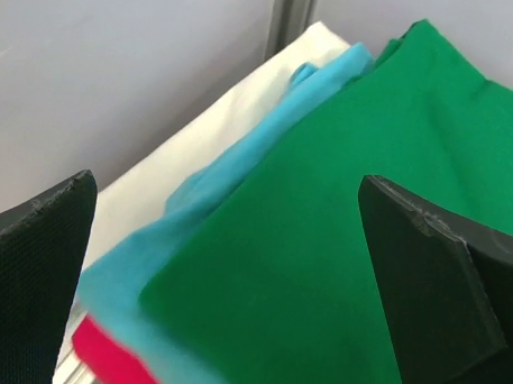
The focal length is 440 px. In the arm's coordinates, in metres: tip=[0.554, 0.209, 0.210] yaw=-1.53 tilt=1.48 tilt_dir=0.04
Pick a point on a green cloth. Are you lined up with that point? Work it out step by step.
Green cloth: pixel (269, 293)
Spot straight below the gripper: (228, 229)
Offset right in the picture ≈ 0.016 m
Offset up in the picture ≈ -0.025 m
Picture right, in the arm's axes = (cos(yaw), sin(yaw)) = (cos(-1.53), sin(-1.53)) = (0.041, -0.999)
Picture up, in the arm's axes = (-sin(yaw), cos(yaw)) = (0.999, 0.041)
Move = offset right * picture right + offset up * picture up = 0.016 * (0.041, -0.999) + (-0.025) * (0.999, 0.041) = (-0.024, -0.017) m
New position = tip + move = (0.554, 0.209) + (-0.024, -0.017) = (0.530, 0.192) m
Length of the move = sqrt((-0.024)^2 + (-0.017)^2) = 0.029 m
Lined up (within 0.02 m)? 0.029 >= 0.02, so no
